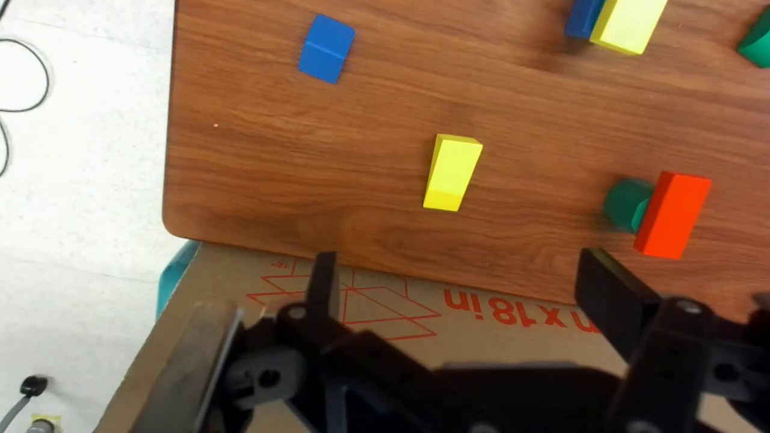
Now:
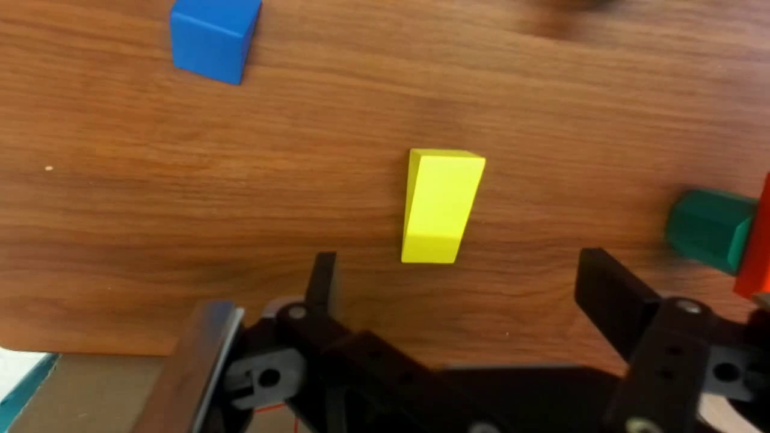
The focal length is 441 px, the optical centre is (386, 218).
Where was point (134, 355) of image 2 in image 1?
[249, 247]
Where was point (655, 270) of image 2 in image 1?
[594, 231]
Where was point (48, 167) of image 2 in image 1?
[215, 124]
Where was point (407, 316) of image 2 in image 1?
[423, 243]
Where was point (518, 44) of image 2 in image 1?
[514, 72]
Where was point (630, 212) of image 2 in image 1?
[580, 189]
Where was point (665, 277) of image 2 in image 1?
[601, 236]
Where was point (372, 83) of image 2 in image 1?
[417, 89]
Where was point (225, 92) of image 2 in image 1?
[325, 87]
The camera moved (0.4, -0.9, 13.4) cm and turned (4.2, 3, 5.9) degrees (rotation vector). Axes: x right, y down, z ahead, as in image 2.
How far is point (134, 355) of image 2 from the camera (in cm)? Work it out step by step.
Match in image 1: (249, 247)
Lens distortion: small
With the camera's turn undone = (249, 247) rotated by (-4.2, -3, -5.9) degrees = (227, 296)
Parallax in x = 227 − 134 = 93 px
Pixels from centre = 227 − 386 = -159 px
Depth = (focal length × move right − pixels from centre × move ahead) / parallax = (441 × 0.4 − (-159) × 13.4) / 93 = (176.4 − (-2130.6)) / 93 = 2307 / 93 = 24.8 cm
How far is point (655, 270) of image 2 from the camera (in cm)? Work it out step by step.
Match in image 1: (594, 231)
Lens distortion: small
With the camera's turn undone = (594, 231) rotated by (-4.2, -3, -5.9) degrees = (569, 243)
Parallax in x = 569 − 655 = -86 px
Pixels from centre = 569 − 386 = 183 px
Depth = (focal length × move right − pixels from centre × move ahead) / parallax = (441 × 0.4 − 183 × 13.4) / (-86) = (176.4 − 2452.2) / (-86) = -2275.8 / (-86) = 26.5 cm
